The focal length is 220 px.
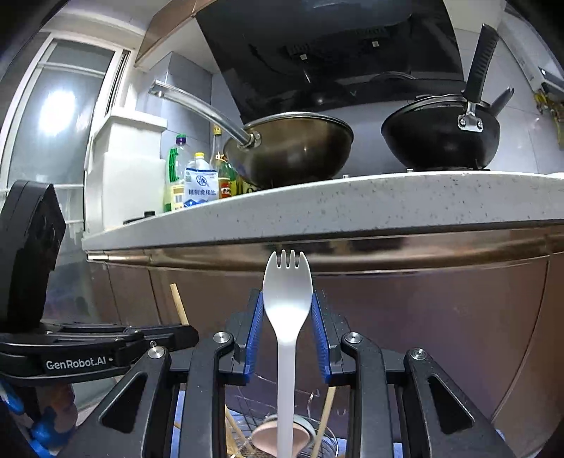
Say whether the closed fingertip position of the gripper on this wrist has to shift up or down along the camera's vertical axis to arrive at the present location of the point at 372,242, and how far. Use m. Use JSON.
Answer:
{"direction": "up", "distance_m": 0.034}

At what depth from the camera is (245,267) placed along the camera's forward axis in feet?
0.751

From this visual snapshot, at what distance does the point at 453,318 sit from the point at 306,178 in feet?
1.352

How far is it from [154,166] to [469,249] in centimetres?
74.0

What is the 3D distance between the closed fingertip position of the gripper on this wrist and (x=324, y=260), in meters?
0.074

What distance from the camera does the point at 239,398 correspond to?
276 millimetres

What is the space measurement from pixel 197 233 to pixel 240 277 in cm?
7.5

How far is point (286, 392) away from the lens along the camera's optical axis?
9.9 cm

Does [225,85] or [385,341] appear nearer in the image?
[385,341]

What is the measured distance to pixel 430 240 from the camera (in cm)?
15.2

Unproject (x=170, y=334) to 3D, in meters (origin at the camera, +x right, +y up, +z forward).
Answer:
(-0.077, -0.063, 0.119)

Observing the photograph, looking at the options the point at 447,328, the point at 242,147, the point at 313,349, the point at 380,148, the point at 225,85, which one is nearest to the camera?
the point at 447,328

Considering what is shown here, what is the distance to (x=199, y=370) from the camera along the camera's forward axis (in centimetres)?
5.9

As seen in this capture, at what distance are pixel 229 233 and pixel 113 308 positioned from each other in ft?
1.721

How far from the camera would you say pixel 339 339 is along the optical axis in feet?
0.254

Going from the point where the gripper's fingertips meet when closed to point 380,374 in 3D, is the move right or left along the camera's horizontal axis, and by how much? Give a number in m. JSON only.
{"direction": "right", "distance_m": 0.029}

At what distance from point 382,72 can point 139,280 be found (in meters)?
0.894

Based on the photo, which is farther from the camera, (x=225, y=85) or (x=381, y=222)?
(x=225, y=85)

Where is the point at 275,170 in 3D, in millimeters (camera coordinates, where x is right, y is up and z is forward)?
(-26, 152, 457)

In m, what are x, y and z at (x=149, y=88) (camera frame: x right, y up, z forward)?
(-0.200, 0.222, 0.210)

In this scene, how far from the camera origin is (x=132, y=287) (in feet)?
1.188

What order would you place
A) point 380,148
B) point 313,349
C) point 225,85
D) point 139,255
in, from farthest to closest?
1. point 225,85
2. point 380,148
3. point 139,255
4. point 313,349

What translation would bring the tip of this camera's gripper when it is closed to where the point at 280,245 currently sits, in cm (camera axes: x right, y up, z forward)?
(-0.7, 3.2, 7.7)

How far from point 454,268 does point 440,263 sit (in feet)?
0.052

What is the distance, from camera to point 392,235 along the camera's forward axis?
0.543 feet

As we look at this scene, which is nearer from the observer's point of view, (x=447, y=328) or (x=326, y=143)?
(x=447, y=328)

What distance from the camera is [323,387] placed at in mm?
205
